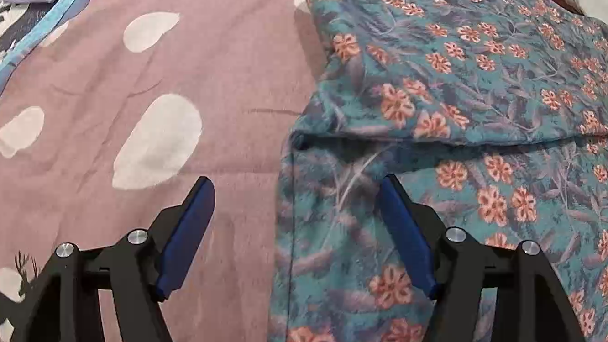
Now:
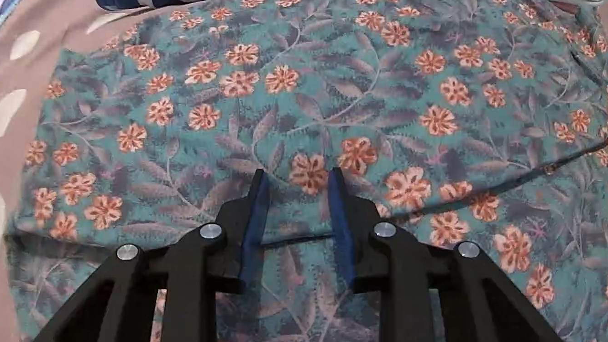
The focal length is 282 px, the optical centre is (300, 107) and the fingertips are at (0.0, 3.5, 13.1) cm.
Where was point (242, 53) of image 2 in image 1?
[488, 29]
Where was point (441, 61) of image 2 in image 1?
[581, 64]
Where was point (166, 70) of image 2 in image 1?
[437, 23]
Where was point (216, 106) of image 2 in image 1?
[489, 57]
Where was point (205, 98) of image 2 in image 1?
[481, 51]
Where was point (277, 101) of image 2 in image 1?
[521, 62]
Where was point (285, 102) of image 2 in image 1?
[525, 64]
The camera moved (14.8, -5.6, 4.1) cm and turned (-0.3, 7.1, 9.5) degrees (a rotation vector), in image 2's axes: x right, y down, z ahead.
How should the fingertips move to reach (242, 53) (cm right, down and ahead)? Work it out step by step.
In image 1: (488, 29)
Lens distortion: too large to triangulate
Depth by eye: about 16.5 cm
Right of the camera: about -3.5 cm
Down from the camera: about -3.3 cm
From the fingertips = (right, down, depth) - fingertips = (-3.5, -3.3, 16.5) - (0.0, 3.5, 13.1) = (-3.5, -6.8, 3.4) cm
Between the fingers? no
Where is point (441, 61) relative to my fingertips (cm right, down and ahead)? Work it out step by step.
In image 1: (581, 64)
Lens distortion: too large to triangulate
Depth by eye: about 15.3 cm
Right of the camera: about 8.5 cm
Down from the camera: about -2.7 cm
From the fingertips = (right, down, depth) - fingertips = (8.5, -2.7, 15.3) - (0.0, 3.5, 13.1) = (8.5, -6.2, 2.2) cm
Between the fingers? no
